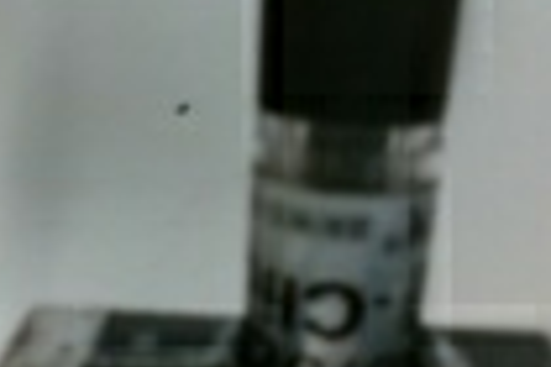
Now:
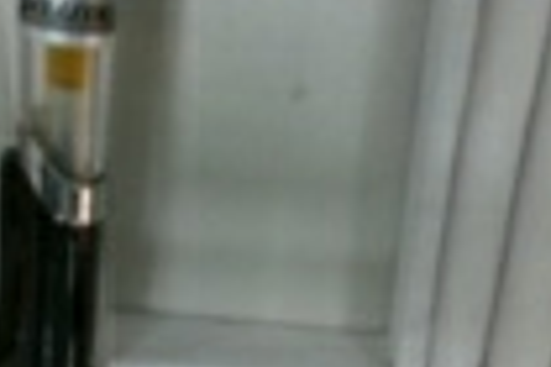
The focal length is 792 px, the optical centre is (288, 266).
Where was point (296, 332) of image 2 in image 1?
out of view
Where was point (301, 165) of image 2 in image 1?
out of view
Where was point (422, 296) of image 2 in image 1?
out of view
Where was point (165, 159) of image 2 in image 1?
out of view
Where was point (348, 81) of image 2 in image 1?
out of view
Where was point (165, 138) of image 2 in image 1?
out of view
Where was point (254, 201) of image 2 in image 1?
out of view
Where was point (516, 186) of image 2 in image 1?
out of view
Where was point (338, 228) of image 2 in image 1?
out of view
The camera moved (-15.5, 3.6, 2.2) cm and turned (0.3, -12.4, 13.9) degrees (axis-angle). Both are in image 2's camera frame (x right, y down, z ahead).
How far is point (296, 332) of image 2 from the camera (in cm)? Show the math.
In image 1: out of view, so can't triangulate
Depth by eye ≈ 14.0 cm
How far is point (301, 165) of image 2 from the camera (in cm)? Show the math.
In image 1: out of view, so can't triangulate
Depth by eye ≈ 12.9 cm
